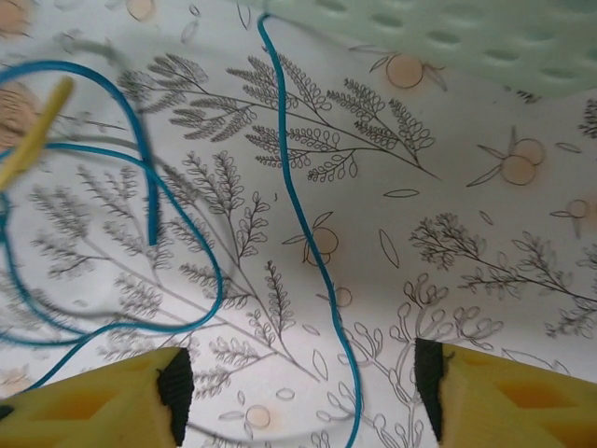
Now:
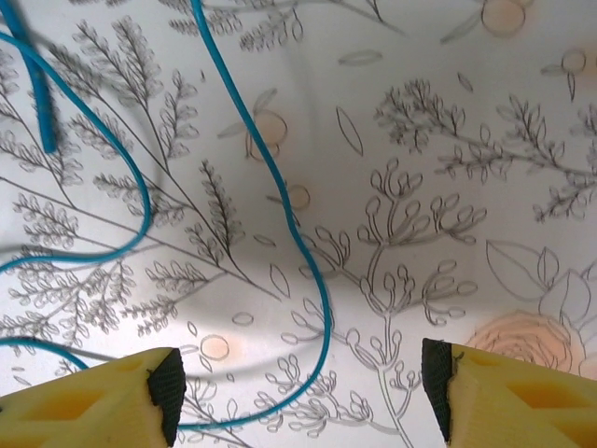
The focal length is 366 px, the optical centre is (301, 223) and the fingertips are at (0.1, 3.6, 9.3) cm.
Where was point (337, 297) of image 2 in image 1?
[368, 384]
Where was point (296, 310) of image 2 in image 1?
[331, 391]
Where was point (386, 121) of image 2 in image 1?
[419, 243]
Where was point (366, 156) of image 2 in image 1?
[401, 269]
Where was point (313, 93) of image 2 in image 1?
[362, 217]
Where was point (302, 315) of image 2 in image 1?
[337, 396]
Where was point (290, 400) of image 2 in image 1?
out of view
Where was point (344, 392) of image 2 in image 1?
out of view
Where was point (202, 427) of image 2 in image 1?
out of view
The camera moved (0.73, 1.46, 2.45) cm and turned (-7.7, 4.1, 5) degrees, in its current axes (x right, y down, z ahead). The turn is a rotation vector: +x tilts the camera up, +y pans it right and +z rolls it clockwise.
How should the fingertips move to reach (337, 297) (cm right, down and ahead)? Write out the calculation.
In image 1: (368, 384)
Lens distortion: small
Without the rotation = (368, 384) rotated by (7.7, -4.1, -5) degrees = (350, 322)
Shift in y = 322 − 297 = 25 px
Pixels from centre = 322 − 223 = 99 px
Depth = (focal length × move down − pixels from centre × move ahead) ÷ shift = (366 × 1.46 − 99 × 2.45) ÷ 25 = (534.36 − 242.55) ÷ 25 = 291.81 ÷ 25 = 11.7 cm
Right of the camera = (x − centre x) × depth ÷ focal length = (337 − 301) × 11.7 ÷ 366 = 1.2 cm
Down from the camera = (y − centre y) × depth ÷ focal length = (297 − 223) × 11.7 ÷ 366 = 2.4 cm
Offset = (right, down, depth) − fingertips = (1.2, 2.4, 11.7) − (0.1, 3.6, 9.3) = (1.1, -1.2, 2.4) cm
If I closed now, would that point be between the fingertips? no
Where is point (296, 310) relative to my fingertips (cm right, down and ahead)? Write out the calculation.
In image 1: (331, 391)
Lens distortion: small, but there's too little parallax to triangulate reliably
Estimated depth ≈ 11.2 cm
Right of the camera = (x − centre x) × depth ÷ focal length = (296 − 301) × 11.2 ÷ 366 = -0.2 cm
Down from the camera = (y − centre y) × depth ÷ focal length = (310 − 223) × 11.2 ÷ 366 = 2.7 cm
Offset = (right, down, depth) − fingertips = (-0.2, 2.7, 11.2) − (0.1, 3.6, 9.3) = (-0.3, -0.9, 1.9) cm
If I closed now, would that point be between the fingertips? no
